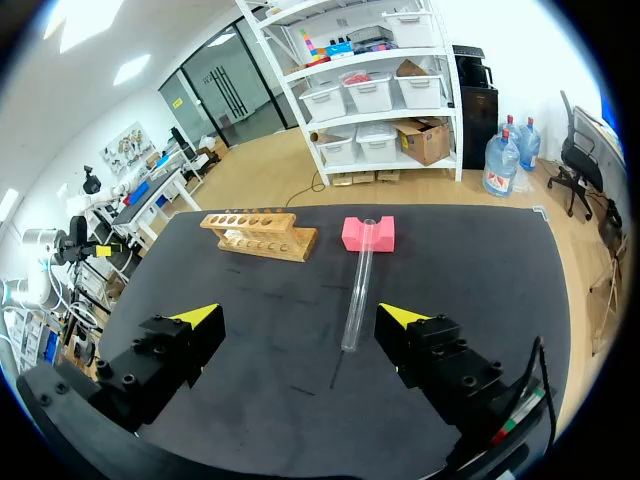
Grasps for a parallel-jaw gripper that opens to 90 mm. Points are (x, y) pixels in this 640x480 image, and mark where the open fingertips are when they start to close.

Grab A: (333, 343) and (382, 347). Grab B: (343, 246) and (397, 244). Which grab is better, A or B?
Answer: B

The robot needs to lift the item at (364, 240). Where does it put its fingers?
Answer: [[340, 246], [378, 271]]

